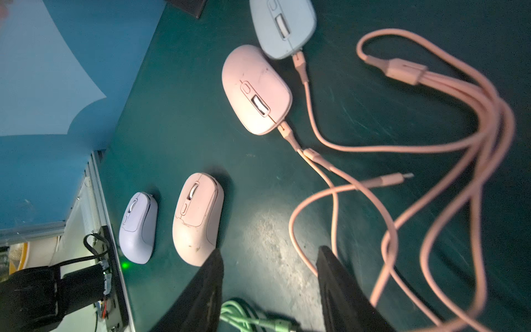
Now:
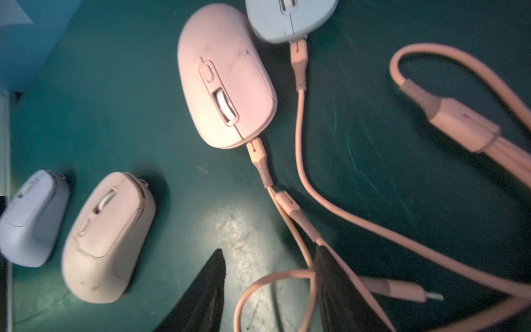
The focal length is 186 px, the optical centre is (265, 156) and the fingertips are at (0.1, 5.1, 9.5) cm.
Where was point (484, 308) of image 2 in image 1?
[448, 171]
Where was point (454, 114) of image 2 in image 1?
[398, 67]
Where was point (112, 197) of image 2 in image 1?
[196, 188]
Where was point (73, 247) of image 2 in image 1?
[180, 223]
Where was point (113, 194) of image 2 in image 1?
[197, 185]
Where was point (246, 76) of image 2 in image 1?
[270, 83]
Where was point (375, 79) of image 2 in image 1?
[351, 61]
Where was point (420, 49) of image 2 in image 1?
[372, 35]
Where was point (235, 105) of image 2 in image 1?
[266, 102]
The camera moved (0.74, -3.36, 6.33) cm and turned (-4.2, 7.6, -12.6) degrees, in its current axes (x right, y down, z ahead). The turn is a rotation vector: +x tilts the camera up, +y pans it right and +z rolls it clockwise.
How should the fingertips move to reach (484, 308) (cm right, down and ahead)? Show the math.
In image 1: (448, 171)
Lens distortion: small, but non-square pixels can throw off triangulation
Depth ≈ 7.9 cm
Right of the camera ≈ 9.3 cm
Down from the camera ≈ 6.1 cm
Offset = (right, down, depth) − fingertips = (9.3, 6.1, 7.9) − (0.1, 5.1, 9.5) = (9.2, 1.0, -1.6) cm
Would closing now pinch that exact spot? no
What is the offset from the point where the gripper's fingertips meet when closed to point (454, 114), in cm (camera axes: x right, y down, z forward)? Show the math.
In image 1: (398, 67)
Lens distortion: small
Without the rotation = (398, 67) rotated by (4.2, -7.6, 12.6) degrees = (383, 86)
Parallax in x = 383 − 454 = -71 px
Pixels from centre = 383 − 265 = 118 px
Depth = (focal length × move right − pixels from centre × move ahead) ÷ parallax = (186 × 0.74 − 118 × 6.33) ÷ (-71) = (137.64 − 746.94) ÷ (-71) = -609.3 ÷ (-71) = 8.6 cm
Right of the camera ≈ 8.7 cm
Down from the camera ≈ -1.7 cm
Offset = (right, down, depth) − fingertips = (8.7, -1.7, 8.6) − (0.1, 5.1, 9.5) = (8.6, -6.8, -0.9) cm
Would closing now pinch that exact spot? no
